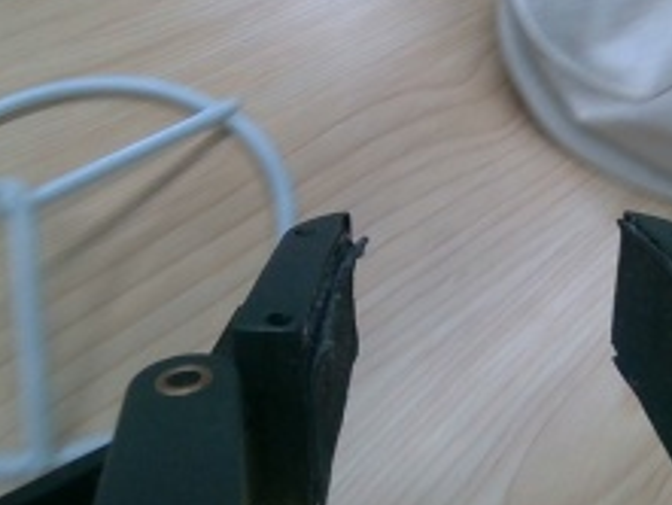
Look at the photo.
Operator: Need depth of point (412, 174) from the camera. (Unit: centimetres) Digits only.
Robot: 21.8
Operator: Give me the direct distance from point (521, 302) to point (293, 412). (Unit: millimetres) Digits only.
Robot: 131
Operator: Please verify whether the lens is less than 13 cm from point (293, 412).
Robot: yes
